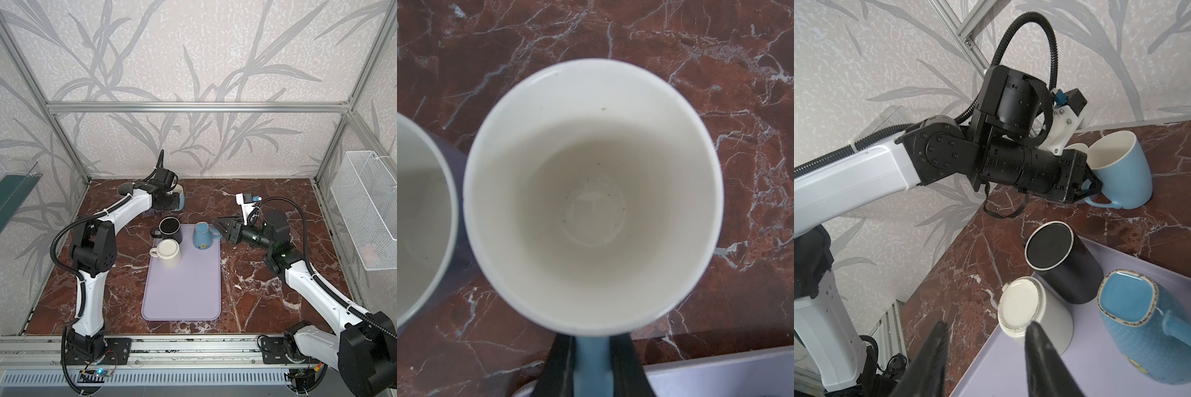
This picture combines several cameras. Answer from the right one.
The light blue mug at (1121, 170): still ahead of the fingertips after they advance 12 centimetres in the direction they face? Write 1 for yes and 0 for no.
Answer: 1
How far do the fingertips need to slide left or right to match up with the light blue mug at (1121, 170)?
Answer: right by 20.9 centimetres
